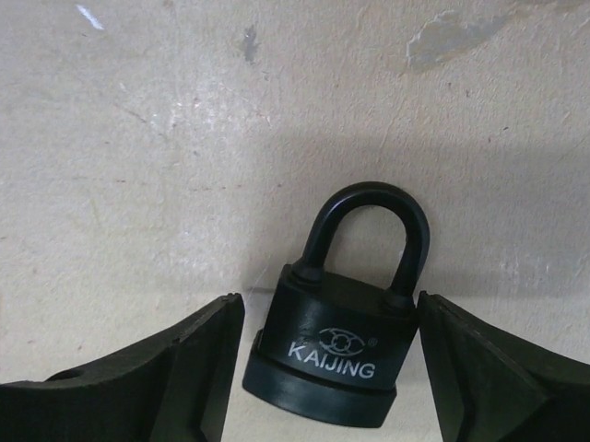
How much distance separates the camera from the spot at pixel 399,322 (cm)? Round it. Somewhere near 13 cm.
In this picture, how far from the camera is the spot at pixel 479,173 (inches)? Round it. Somewhere near 5 in.
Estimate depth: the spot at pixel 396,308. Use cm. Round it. About 14 cm.
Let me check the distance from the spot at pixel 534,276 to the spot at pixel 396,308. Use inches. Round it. My estimate is 2 in.
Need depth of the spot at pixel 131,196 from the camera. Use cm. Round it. 16 cm, roughly.
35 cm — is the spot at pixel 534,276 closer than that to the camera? yes
